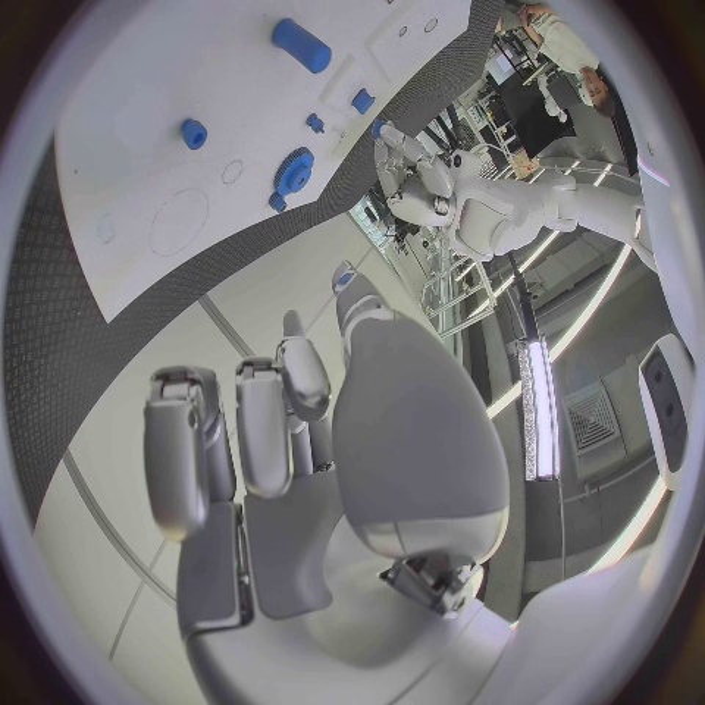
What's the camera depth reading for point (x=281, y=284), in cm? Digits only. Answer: 103.6
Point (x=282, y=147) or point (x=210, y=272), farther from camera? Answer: point (x=210, y=272)
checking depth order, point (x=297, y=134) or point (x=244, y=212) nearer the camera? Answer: point (x=297, y=134)
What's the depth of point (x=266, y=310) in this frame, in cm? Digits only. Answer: 103.2
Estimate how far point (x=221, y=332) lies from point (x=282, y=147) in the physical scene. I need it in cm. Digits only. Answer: 90.5
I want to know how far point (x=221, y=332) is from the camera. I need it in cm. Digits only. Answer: 88.0
